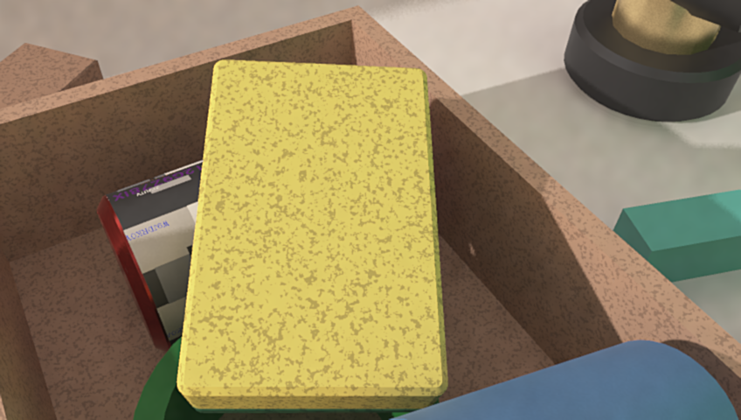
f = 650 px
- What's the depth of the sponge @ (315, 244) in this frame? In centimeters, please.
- Depth: 19.3 centimetres.
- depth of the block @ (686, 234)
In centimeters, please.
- 28.7 centimetres, roughly.
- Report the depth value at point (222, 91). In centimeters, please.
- Close to 21.5 centimetres.
